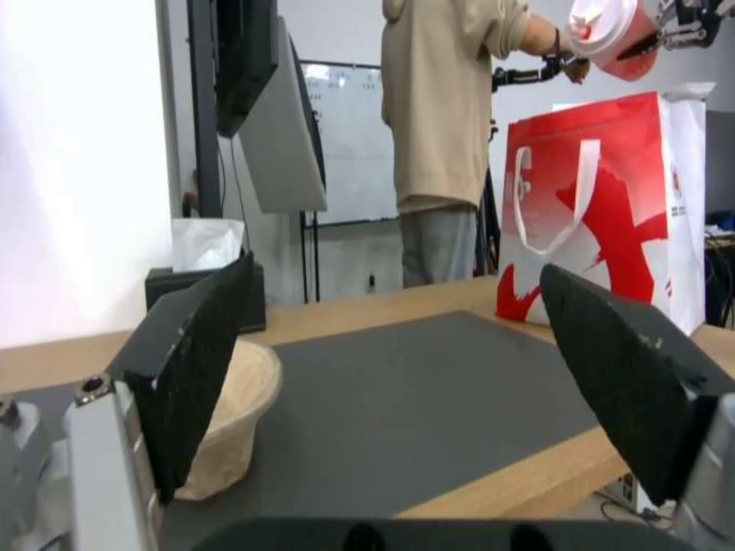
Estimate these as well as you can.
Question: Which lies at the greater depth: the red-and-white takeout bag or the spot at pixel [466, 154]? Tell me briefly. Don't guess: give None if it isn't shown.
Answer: I think the spot at pixel [466, 154].

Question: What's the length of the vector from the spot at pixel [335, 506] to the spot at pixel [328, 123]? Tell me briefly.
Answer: Roughly 284.4 centimetres.

